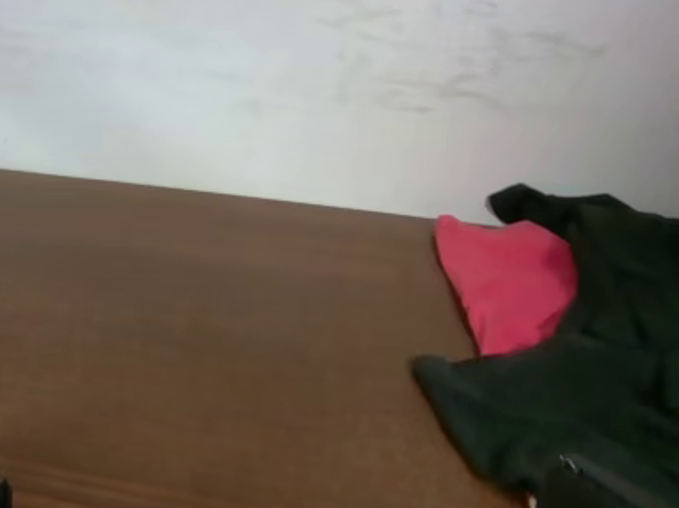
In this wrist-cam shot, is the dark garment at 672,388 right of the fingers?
Yep
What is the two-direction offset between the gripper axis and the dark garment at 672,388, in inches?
right 8.7, down 4.7
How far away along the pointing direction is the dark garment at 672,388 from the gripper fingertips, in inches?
7.5
